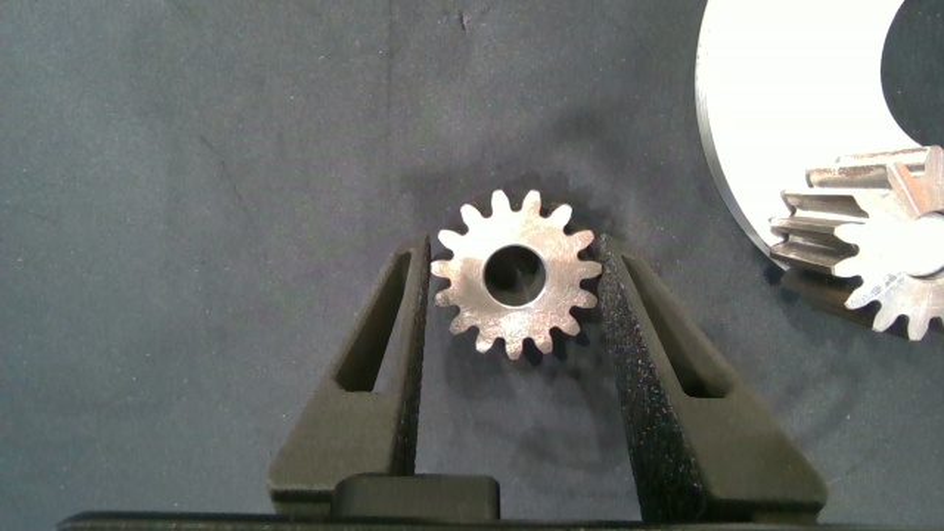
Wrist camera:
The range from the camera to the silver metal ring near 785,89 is 123 millimetres.
